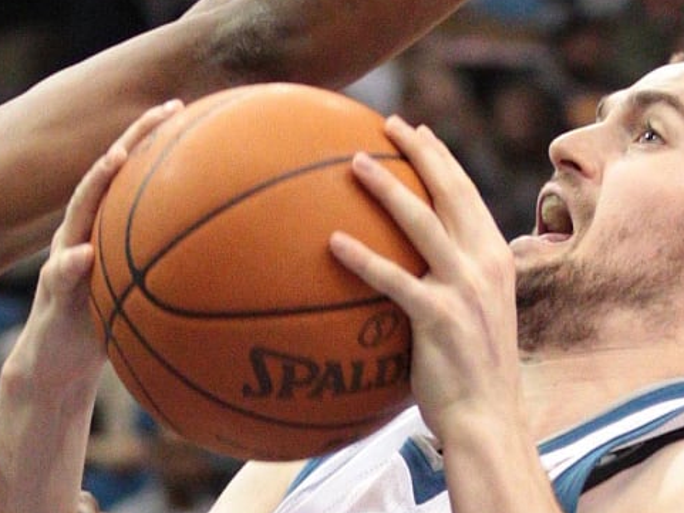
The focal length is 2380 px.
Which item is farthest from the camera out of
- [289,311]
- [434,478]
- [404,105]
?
[404,105]

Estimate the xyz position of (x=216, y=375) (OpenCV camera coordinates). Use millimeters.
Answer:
(-142, 135, 2692)

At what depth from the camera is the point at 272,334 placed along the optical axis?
2.65m

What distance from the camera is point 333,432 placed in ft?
9.01

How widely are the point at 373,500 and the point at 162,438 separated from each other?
587 cm

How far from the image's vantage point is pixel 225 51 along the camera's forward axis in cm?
294

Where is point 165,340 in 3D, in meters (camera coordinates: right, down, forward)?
(-0.20, 0.10, 2.71)

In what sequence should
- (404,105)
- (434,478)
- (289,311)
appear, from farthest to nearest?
(404,105) > (434,478) > (289,311)

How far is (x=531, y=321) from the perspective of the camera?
10.8 ft

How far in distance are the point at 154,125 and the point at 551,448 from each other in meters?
0.71

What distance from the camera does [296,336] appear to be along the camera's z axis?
8.70 feet

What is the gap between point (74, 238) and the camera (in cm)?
287

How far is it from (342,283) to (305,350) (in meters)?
0.09

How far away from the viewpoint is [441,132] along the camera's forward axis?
1155 centimetres

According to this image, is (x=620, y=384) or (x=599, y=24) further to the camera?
(x=599, y=24)

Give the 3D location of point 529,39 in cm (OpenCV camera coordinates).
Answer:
(107, -124, 1365)

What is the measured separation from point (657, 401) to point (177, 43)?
77 centimetres

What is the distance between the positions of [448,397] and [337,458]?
80 centimetres

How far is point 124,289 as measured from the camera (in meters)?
2.74

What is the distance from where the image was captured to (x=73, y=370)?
3.14 metres

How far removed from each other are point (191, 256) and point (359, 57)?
0.43 meters

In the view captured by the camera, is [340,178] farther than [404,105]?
No
